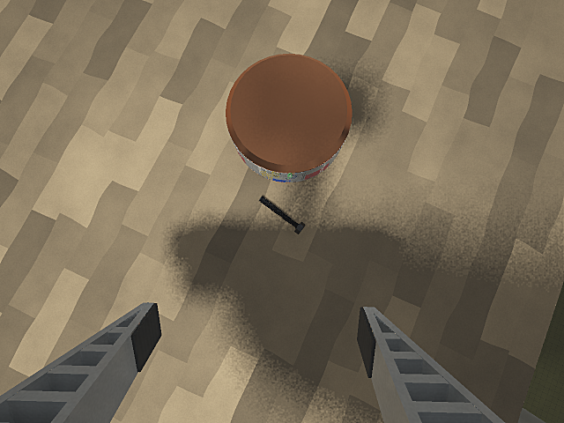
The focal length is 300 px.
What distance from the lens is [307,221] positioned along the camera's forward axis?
0.223 meters

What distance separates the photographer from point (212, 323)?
213 mm

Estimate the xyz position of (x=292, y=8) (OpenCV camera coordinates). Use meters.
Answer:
(0.008, -0.167, 0.248)

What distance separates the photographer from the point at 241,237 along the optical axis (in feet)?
0.727

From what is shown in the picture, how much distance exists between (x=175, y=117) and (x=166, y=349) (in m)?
0.172

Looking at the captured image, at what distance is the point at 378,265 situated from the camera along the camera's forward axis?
21.8 centimetres

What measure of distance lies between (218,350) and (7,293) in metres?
0.159

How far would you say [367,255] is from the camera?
21.9 cm

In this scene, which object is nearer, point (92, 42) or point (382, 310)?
point (382, 310)

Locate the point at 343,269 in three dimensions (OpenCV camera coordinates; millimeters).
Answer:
(44, 42, 218)

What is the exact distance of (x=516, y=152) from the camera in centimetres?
22.8

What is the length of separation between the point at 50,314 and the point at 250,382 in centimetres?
15.1

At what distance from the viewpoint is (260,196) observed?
0.741 feet

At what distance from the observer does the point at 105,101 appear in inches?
9.37

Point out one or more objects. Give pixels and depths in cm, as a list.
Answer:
- bolt (282, 215): 21.8 cm
- can (288, 116): 19.7 cm

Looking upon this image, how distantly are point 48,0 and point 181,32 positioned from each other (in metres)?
0.117

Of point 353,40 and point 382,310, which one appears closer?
point 382,310
